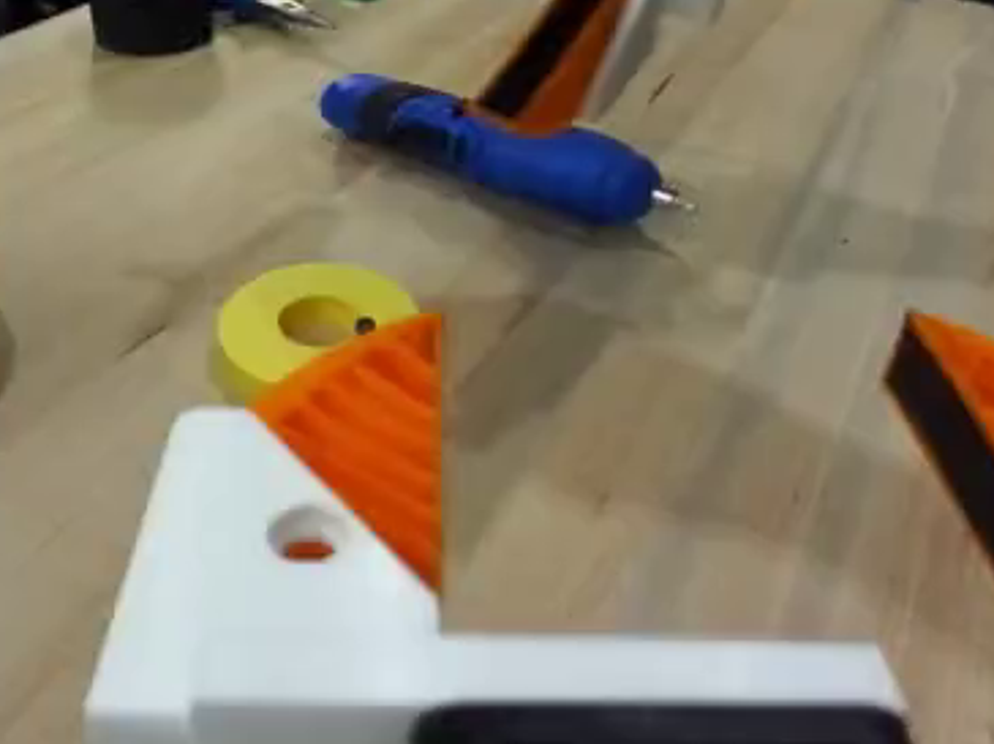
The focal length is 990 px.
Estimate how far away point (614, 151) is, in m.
0.514
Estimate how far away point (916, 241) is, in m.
0.535
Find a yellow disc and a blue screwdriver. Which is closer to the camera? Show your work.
Yellow disc: pixel (306, 306), depth ≈ 44.8 cm
Blue screwdriver: pixel (570, 170), depth ≈ 51.6 cm
Depths: 44.8 < 51.6
Answer: yellow disc
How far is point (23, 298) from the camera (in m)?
0.462
